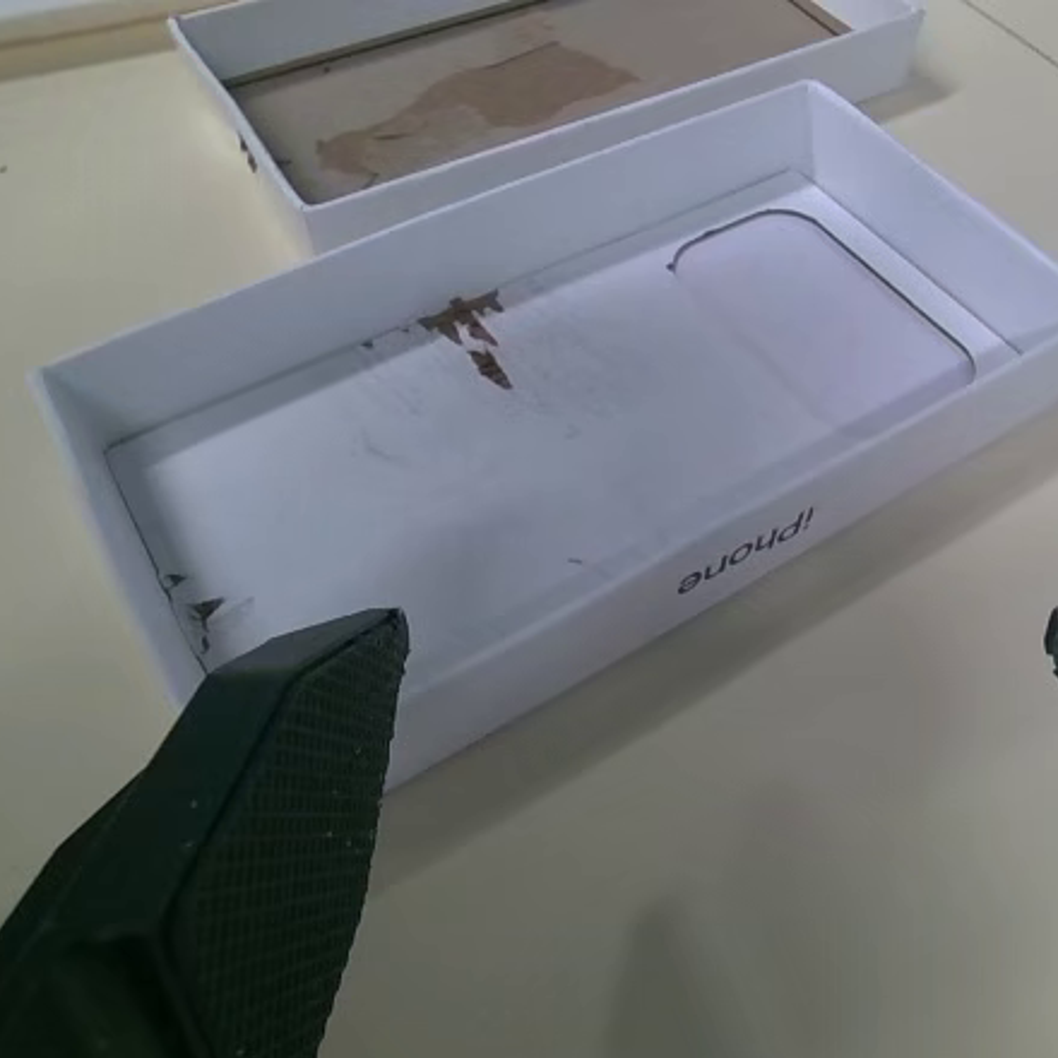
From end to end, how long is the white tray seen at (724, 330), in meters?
0.209
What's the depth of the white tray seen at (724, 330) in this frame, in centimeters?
23.5
